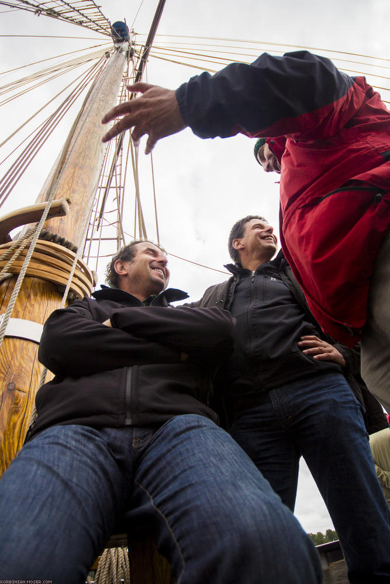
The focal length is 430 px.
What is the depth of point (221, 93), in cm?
90.2
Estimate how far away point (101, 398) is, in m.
0.965
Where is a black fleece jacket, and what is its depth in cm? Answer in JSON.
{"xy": [130, 361], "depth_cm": 107.7}
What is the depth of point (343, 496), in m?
1.071
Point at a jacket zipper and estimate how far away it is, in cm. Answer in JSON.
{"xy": [128, 397], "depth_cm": 97.2}
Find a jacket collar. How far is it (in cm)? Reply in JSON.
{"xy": [135, 301], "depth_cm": 139.7}
